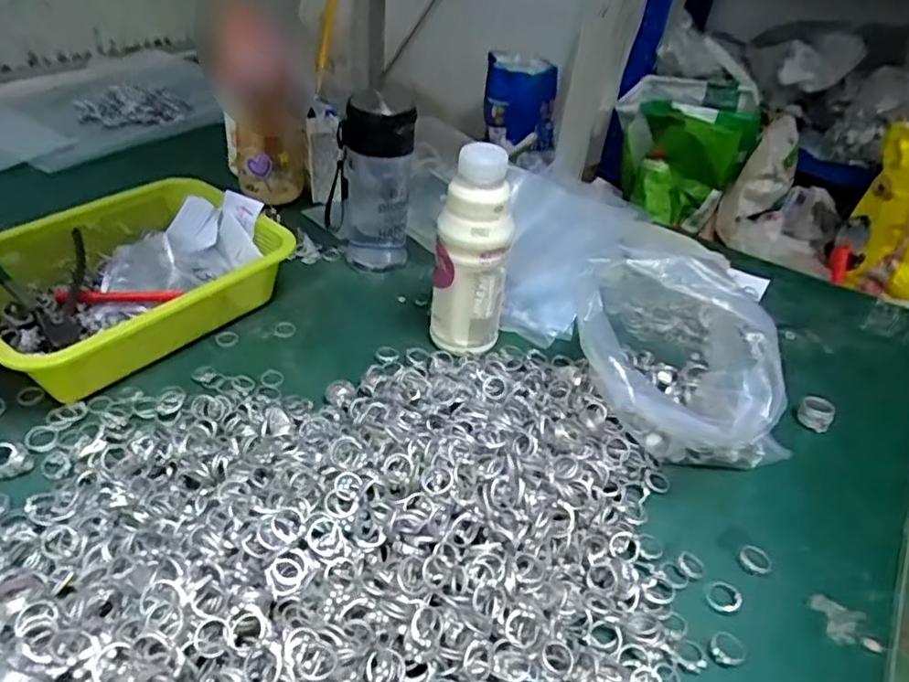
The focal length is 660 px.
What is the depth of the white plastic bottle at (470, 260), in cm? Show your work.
Edge pixels: (481, 142), (465, 353)
Physical span ≈ 19.1 cm
Apparent span = √((481 − 465)² + (353 − 142)²) = 212 px
Depth = focal length × physical span / apparent span = 660 × 19.1 / 212 = 59.5 cm
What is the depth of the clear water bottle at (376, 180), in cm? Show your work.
Edge pixels: (376, 90), (362, 268)
Physical span ≈ 19.3 cm
Apparent span = √((376 − 362)² + (268 − 90)²) = 179 px
Depth = focal length × physical span / apparent span = 660 × 19.3 / 179 = 71.2 cm
